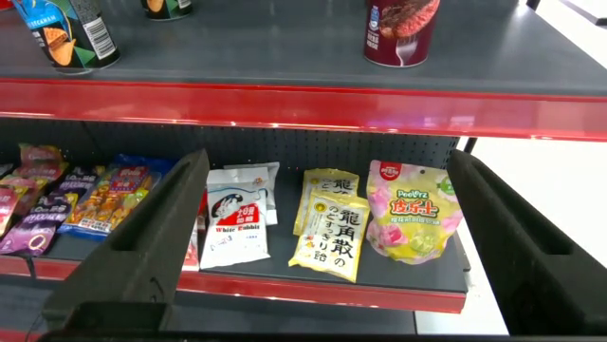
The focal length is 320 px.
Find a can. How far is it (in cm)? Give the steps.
Pixel: (401, 20)
Edges: (367, 29), (432, 35)
Size in pixels = sqrt((432 - 367)^2 + (35 - 29)^2) = 65 px
True size: about 6.0 cm
Distance = focal length * true size / size in pixels = 320 * 6.0 / 65 = 29.5 cm
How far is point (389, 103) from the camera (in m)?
0.287
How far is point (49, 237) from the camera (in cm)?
66.6
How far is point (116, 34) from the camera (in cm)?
39.5
